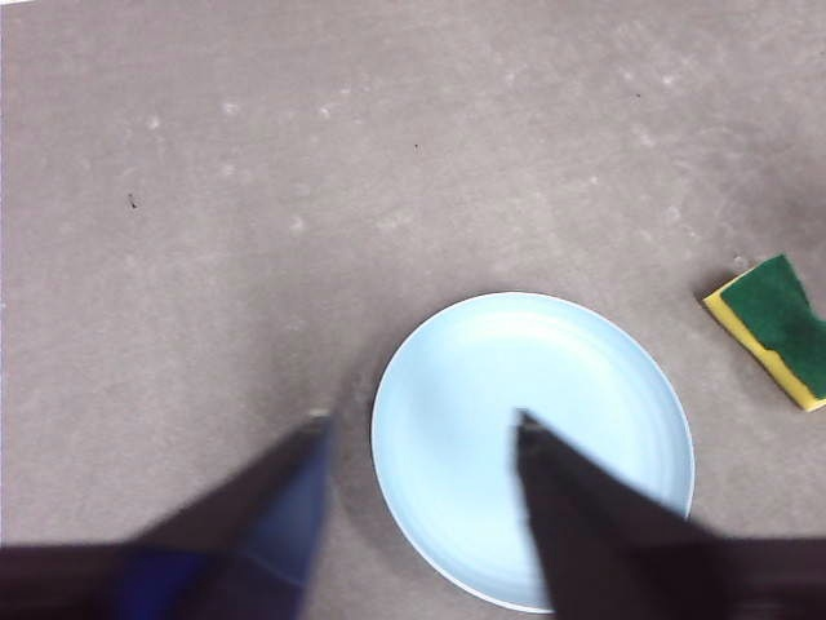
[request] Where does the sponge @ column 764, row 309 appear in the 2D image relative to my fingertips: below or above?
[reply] above
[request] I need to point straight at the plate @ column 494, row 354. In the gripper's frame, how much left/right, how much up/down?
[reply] right: 5.1cm; down: 10.2cm
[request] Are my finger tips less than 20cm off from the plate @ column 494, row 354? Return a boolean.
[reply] false
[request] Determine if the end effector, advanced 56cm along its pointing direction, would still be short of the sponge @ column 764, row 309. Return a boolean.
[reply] false
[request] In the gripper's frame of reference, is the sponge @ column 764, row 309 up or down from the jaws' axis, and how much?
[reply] down: 7.5cm
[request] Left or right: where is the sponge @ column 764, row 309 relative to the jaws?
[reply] right
